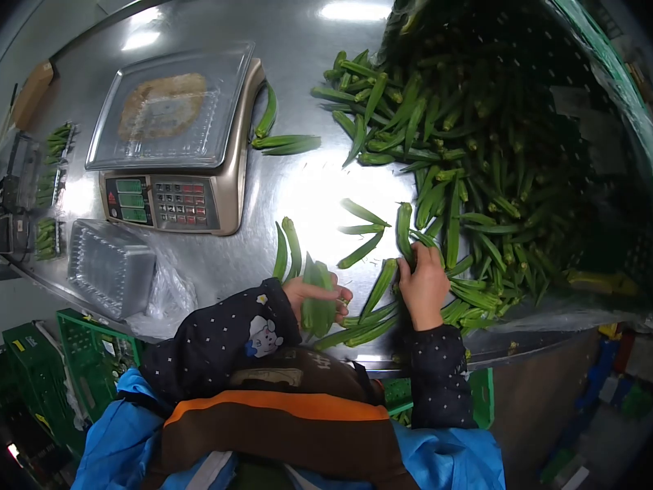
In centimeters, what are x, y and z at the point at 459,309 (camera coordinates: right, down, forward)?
(26.6, 13.1, 44.0)

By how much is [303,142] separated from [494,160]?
1.144 feet

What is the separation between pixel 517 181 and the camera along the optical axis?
336mm

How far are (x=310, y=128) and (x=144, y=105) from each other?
0.331 meters

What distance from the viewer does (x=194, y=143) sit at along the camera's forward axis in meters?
0.322

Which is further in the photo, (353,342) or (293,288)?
(353,342)

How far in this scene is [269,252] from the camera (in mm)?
438

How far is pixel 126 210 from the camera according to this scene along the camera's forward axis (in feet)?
1.260

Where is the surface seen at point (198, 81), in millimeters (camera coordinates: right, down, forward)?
(-218, -279, 319)

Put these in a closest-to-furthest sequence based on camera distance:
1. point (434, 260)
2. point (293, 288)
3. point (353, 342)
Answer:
point (293, 288), point (434, 260), point (353, 342)

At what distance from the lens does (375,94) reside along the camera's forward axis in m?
0.385

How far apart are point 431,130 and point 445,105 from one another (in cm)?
6.5

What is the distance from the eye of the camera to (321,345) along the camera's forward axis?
42.2cm

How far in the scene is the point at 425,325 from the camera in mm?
352

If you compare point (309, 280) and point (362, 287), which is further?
point (362, 287)

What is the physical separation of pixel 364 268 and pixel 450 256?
0.163m

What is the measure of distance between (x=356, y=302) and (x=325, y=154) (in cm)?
27.6

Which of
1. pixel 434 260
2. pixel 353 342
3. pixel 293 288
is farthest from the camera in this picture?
pixel 353 342

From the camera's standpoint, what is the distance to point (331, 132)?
1.459ft

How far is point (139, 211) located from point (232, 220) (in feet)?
0.693

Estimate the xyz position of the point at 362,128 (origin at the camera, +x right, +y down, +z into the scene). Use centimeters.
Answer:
(6.5, -20.8, 41.3)

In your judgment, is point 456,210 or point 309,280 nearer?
point 309,280

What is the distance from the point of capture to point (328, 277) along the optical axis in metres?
0.362
